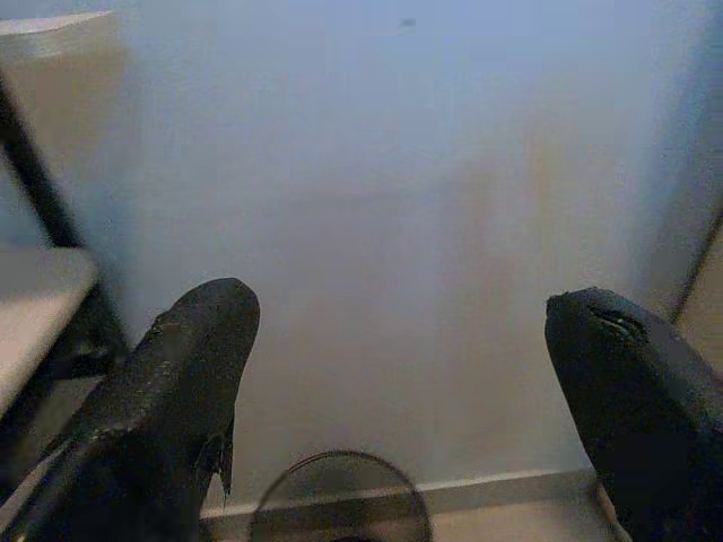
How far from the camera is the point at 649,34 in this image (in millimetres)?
446

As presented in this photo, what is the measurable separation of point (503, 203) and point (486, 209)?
0.02 meters

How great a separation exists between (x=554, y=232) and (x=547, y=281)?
0.07 m

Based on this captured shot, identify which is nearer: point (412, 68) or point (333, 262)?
point (412, 68)

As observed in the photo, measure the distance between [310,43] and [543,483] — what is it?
0.86 metres

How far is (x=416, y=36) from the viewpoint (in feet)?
1.41

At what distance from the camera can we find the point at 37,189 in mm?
459

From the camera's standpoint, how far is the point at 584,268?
0.60 m

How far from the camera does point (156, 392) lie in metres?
0.06

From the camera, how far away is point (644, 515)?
69 millimetres

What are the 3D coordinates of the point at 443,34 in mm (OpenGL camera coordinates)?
(74, 224, -429)

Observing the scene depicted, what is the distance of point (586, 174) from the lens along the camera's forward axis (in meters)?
0.53

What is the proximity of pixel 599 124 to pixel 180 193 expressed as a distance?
46.0 cm

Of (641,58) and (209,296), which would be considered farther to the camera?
(641,58)

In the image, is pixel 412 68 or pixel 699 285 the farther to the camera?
pixel 699 285

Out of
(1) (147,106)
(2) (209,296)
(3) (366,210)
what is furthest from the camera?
(3) (366,210)

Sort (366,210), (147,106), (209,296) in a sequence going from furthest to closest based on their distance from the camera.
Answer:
(366,210)
(147,106)
(209,296)

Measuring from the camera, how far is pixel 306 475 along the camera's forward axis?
78.8 cm

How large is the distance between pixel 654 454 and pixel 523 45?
46.3 cm

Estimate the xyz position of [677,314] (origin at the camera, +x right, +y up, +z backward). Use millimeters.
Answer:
(447, -60, -651)

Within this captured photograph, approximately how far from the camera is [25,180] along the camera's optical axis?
1.485 feet

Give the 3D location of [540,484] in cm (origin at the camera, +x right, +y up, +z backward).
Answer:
(33.8, -40.8, -87.8)

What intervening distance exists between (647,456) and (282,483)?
82.1 centimetres
